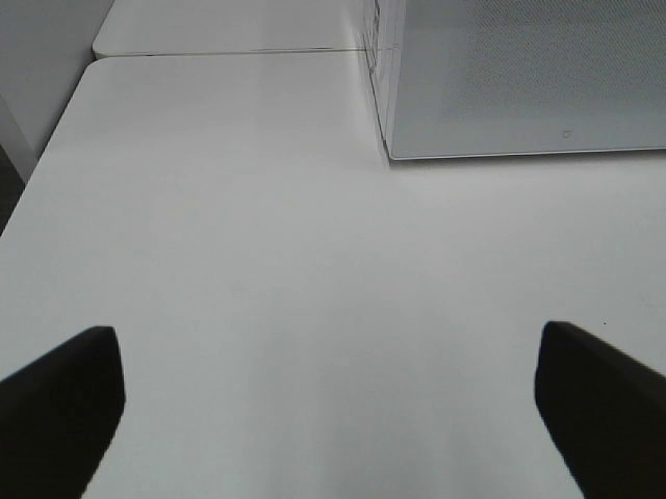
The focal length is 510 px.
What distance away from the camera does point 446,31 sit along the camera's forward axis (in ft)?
1.34

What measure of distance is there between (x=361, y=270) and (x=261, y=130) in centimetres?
21.9

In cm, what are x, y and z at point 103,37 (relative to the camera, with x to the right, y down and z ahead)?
(-31.2, -25.9, 71.1)

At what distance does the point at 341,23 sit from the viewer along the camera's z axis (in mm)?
709

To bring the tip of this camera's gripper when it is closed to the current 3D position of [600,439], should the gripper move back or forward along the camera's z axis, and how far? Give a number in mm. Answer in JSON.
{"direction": "back", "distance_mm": 23}

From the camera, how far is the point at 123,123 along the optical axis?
0.57 meters

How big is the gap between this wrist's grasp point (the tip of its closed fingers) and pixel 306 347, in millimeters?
258

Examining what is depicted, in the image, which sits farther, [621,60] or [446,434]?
[621,60]

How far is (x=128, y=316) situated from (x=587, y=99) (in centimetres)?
42.8

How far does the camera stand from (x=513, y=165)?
1.635ft

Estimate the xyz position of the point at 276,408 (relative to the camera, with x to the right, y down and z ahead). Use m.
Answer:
(-0.036, 0.120, 0.341)

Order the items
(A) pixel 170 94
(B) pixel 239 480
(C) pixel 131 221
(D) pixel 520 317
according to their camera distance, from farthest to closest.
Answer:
(A) pixel 170 94 → (C) pixel 131 221 → (D) pixel 520 317 → (B) pixel 239 480

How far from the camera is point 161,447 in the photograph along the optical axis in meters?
0.33

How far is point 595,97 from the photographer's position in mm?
460

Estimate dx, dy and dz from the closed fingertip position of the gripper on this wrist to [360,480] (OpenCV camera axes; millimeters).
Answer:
(18, 120, 188)

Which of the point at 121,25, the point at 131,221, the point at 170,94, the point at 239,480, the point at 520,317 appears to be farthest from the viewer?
the point at 121,25

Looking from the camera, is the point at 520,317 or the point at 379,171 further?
the point at 379,171

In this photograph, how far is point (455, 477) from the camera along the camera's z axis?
31.0 cm

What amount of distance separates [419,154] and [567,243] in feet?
0.50

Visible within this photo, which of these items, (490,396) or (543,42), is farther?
(543,42)

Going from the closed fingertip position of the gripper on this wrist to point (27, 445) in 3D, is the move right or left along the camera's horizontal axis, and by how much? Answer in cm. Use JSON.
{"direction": "left", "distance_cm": 5.0}

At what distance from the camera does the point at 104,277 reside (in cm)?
42.1

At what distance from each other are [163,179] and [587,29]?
396 millimetres

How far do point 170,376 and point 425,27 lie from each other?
0.32 meters

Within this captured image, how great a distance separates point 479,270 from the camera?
16.39 inches

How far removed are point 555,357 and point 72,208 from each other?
469 mm

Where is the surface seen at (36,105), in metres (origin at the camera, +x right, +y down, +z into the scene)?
(-0.314, -0.130, 0.554)
